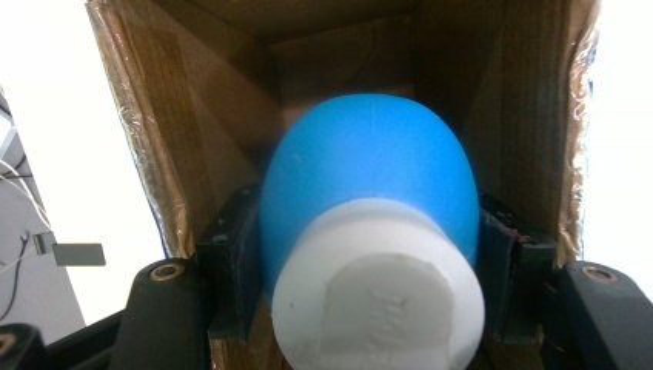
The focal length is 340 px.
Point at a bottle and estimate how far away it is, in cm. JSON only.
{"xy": [339, 187], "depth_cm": 7.1}
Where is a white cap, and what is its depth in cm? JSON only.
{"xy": [378, 302], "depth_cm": 5.3}
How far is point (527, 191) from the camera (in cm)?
7.3
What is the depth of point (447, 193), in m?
0.076
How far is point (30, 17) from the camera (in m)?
0.239
